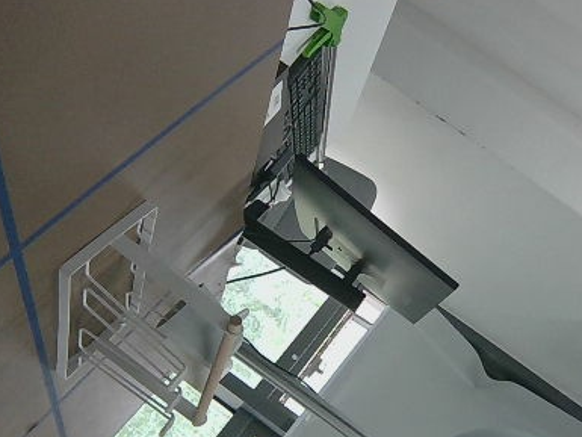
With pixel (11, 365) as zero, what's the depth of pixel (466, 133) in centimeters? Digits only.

164

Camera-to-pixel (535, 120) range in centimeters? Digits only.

249

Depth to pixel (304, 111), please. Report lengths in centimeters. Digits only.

140

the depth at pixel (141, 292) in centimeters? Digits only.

95

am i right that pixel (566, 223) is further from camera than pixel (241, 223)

yep

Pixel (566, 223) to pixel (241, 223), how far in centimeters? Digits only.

157

